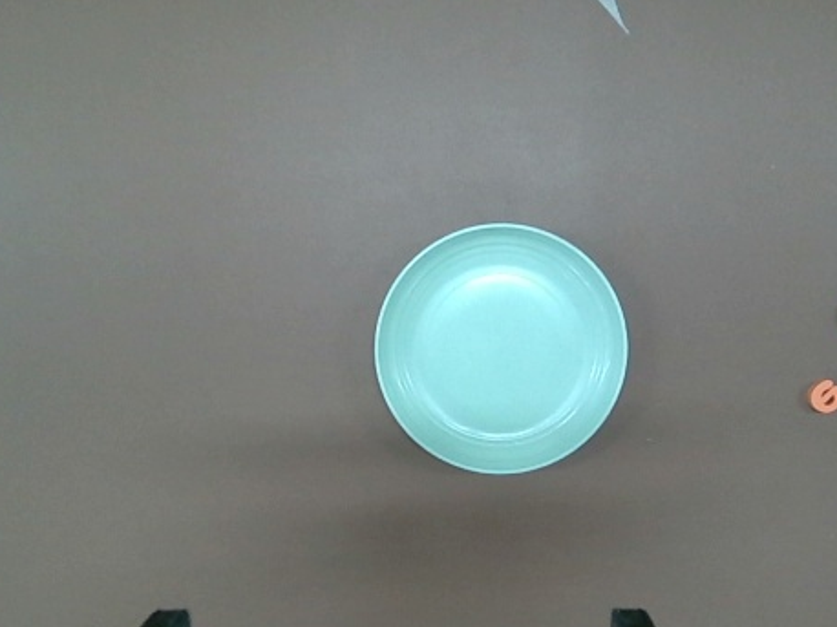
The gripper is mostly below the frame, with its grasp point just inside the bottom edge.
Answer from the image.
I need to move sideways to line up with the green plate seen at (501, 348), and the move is 53 millimeters right.
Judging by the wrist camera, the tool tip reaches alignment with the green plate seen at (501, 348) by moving up.
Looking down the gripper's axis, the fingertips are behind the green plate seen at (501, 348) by 410 millimeters.
